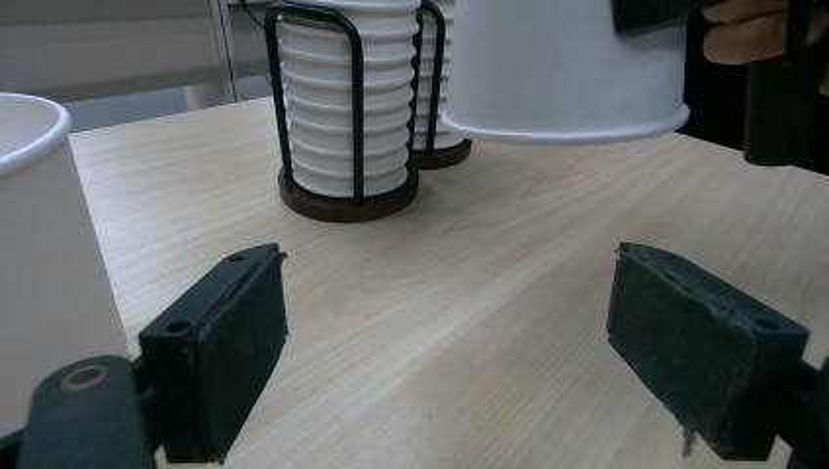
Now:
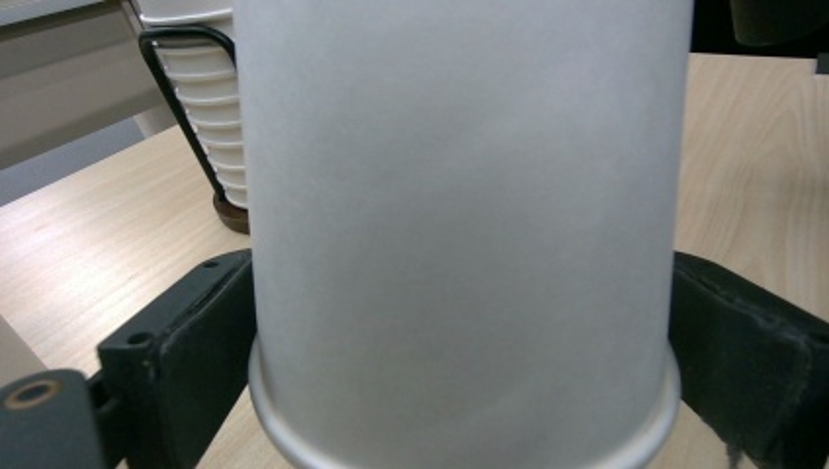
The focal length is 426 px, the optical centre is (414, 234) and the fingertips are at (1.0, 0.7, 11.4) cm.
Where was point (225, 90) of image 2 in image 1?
[332, 75]
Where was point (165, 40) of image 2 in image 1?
[293, 16]
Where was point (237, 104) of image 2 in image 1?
[339, 90]
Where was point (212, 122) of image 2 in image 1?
[307, 101]
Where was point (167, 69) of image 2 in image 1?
[281, 43]
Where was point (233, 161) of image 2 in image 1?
[315, 143]
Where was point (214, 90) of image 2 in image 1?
[321, 72]
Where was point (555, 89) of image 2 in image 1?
out of view
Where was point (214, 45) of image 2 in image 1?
[339, 32]
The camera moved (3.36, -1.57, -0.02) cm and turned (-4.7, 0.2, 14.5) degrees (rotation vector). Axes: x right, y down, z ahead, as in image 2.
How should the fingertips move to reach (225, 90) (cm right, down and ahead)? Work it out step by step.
In image 1: (332, 75)
Lens distortion: small
Without the rotation = (332, 75) rotated by (4.7, -0.2, -14.5) degrees = (285, 61)
Shift in x = 285 − 225 = 60 px
Pixels from centre = 285 − 414 = -129 px
Depth = (focal length × move right − pixels from centre × move ahead) / shift = (426 × 3.36 − (-129) × (-0.02)) / 60 = (1431.36 − 2.58) / 60 = 1428.78 / 60 = 23.8 cm
Right of the camera = (x − centre x) × depth / focal length = (225 − 414) × 23.8 / 426 = -10.6 cm
Down from the camera = (y − centre y) × depth / focal length = (90 − 234) × 23.8 / 426 = -8.0 cm
From the fingertips = (right, down, depth) − fingertips = (-10.6, -8.0, 23.8) − (1.0, 0.7, 11.4) = (-11.6, -8.7, 12.4) cm
Between the fingers? no
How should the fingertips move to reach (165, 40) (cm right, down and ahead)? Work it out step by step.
In image 1: (293, 16)
Lens distortion: small
Without the rotation = (293, 16) rotated by (4.7, -0.2, -14.5) degrees = (229, 10)
Shift in x = 229 − 165 = 64 px
Pixels from centre = 229 − 414 = -185 px
Depth = (focal length × move right − pixels from centre × move ahead) / shift = (426 × 3.36 − (-185) × (-0.02)) / 64 = (1431.36 − 3.7) / 64 = 1427.66 / 64 = 22.3 cm
Right of the camera ≈ -13.2 cm
Down from the camera ≈ -10.3 cm
From the fingertips = (right, down, depth) − fingertips = (-13.2, -10.3, 22.3) − (1.0, 0.7, 11.4) = (-14.2, -11.0, 10.9) cm
Between the fingers? no
